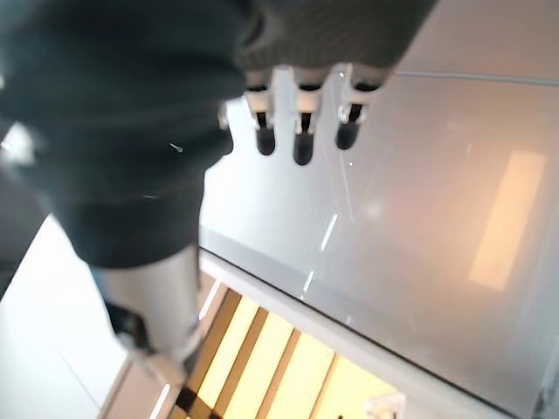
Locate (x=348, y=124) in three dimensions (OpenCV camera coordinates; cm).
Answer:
(4.4, -5.3, 15.0)

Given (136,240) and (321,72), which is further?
(321,72)

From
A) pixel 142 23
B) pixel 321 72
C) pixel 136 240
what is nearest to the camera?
pixel 142 23

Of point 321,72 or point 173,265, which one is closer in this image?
point 173,265

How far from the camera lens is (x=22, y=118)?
47 millimetres

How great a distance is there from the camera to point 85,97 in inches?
1.80

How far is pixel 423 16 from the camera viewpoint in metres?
0.069

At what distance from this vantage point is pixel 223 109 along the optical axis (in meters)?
0.061

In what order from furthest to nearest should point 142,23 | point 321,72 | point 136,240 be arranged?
point 321,72, point 136,240, point 142,23

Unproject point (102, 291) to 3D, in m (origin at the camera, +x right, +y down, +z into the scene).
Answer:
(-0.043, 0.018, 0.072)

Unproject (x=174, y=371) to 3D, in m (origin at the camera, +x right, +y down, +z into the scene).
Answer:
(-0.031, 0.049, 0.091)

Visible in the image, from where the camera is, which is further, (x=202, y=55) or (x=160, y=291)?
(x=160, y=291)

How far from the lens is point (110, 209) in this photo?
0.059 meters

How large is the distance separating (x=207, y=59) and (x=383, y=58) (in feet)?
0.175

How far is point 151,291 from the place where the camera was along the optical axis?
2.82 inches

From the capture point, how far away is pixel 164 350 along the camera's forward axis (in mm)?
84

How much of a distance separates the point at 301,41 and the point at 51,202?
67mm

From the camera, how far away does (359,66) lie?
8.1 centimetres

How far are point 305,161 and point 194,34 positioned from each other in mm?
151

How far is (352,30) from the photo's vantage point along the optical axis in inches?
2.64

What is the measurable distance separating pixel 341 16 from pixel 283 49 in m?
0.014

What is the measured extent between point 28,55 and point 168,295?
5.7 centimetres

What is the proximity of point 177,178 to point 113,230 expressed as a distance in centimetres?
1.9
